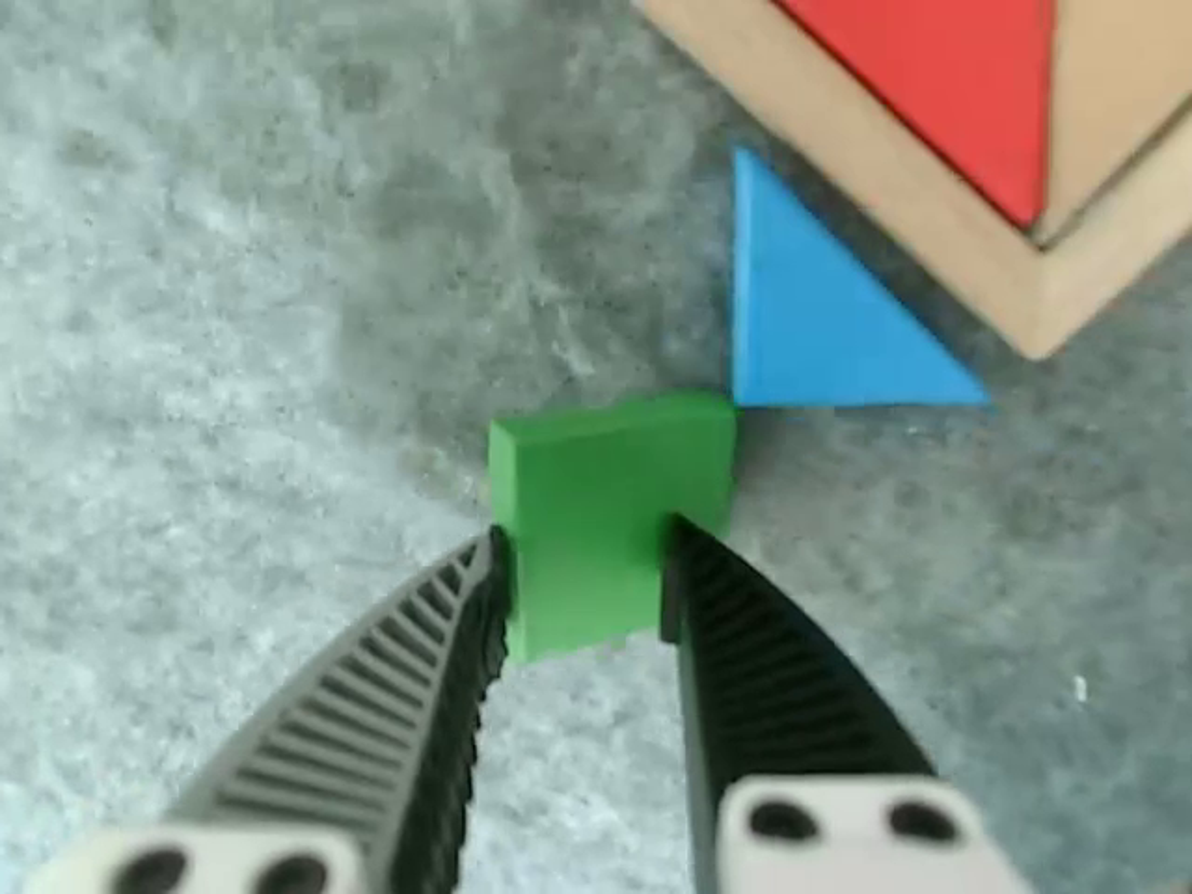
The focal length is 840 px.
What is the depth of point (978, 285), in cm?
11.6
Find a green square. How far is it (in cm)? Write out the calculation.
Position in the image: (589, 483)
Edges: (608, 408), (633, 630)
Size in pixels = sqrt((633 - 608)^2 + (630 - 408)^2) = 223 px
Actual size ≈ 3.5 cm
Distance = focal length * actual size / size in pixels = 840 * 3.5 / 223 = 13.2 cm
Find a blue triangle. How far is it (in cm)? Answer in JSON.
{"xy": [822, 334], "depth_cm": 11.9}
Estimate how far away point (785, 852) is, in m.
0.071
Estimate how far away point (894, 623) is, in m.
0.140
